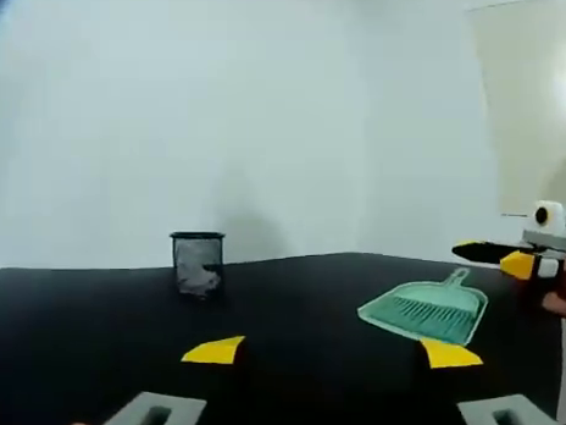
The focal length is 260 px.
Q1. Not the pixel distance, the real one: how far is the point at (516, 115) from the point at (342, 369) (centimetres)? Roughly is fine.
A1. about 77 cm

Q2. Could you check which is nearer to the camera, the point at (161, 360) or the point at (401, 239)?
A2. the point at (161, 360)

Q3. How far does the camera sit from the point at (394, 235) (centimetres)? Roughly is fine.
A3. about 82 cm

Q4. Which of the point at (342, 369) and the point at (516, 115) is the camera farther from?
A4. the point at (516, 115)

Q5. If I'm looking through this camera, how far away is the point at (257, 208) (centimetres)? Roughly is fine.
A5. about 74 cm

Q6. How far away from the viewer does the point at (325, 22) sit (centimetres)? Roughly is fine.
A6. about 84 cm

